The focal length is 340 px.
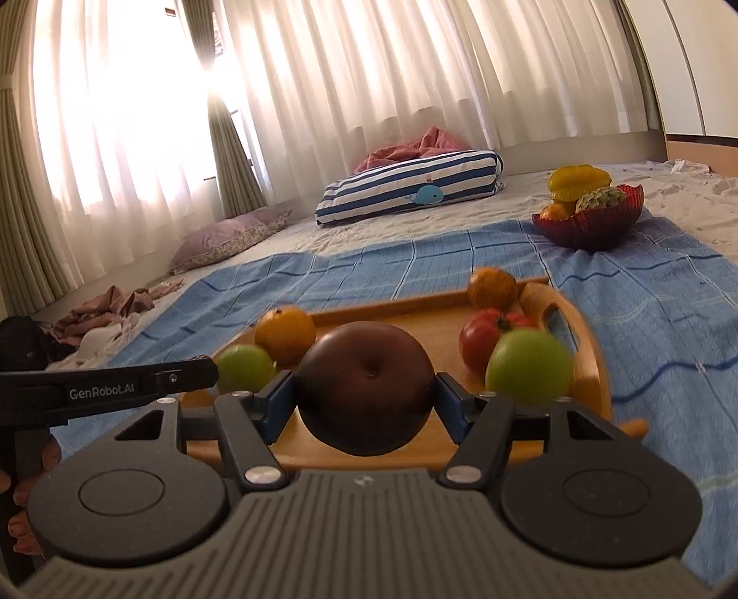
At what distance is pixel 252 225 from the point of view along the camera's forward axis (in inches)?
63.93

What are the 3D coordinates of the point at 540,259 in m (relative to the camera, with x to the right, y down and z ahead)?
(0.268, -0.051, 0.474)

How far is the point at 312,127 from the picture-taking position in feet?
5.548

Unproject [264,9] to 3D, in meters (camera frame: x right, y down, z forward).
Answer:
(-0.592, -1.677, 1.449)

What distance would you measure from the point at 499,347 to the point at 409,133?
1640mm

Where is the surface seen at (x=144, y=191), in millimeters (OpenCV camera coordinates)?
(-1023, -474, 1315)

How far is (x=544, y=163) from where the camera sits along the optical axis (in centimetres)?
142.8

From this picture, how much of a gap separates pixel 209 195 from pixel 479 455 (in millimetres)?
1961

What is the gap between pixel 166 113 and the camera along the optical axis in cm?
143.1

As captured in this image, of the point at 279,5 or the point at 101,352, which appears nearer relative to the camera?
the point at 101,352

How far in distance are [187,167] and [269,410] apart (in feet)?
6.116

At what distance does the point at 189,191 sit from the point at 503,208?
1482 millimetres

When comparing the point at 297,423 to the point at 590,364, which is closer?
the point at 590,364

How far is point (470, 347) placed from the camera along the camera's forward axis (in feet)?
0.839

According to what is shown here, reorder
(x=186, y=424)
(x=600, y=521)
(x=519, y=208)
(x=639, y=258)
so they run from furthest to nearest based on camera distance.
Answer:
1. (x=519, y=208)
2. (x=639, y=258)
3. (x=186, y=424)
4. (x=600, y=521)

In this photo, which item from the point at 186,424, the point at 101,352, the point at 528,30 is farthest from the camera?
the point at 528,30

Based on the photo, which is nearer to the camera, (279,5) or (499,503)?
(499,503)

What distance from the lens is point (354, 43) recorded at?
1.453 meters

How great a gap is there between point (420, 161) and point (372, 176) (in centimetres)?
19.0

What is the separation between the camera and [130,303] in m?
0.912

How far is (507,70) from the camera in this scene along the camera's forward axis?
130.7cm

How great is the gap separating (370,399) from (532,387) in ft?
0.389

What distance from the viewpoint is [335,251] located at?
89.9 centimetres
